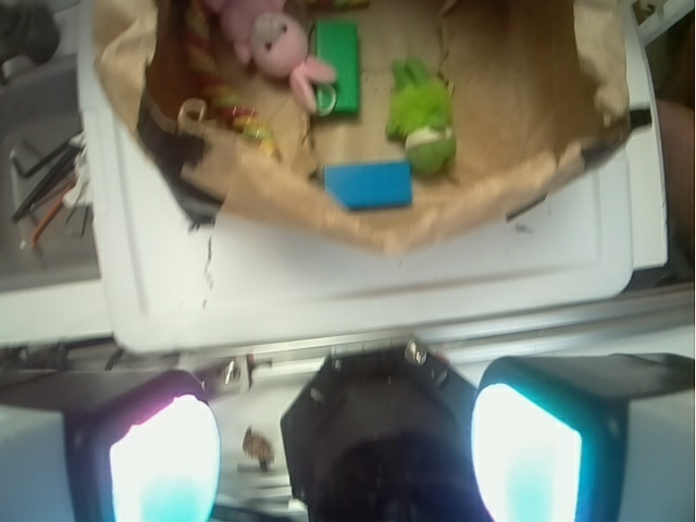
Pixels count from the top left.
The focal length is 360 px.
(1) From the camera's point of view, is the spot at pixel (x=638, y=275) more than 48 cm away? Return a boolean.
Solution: False
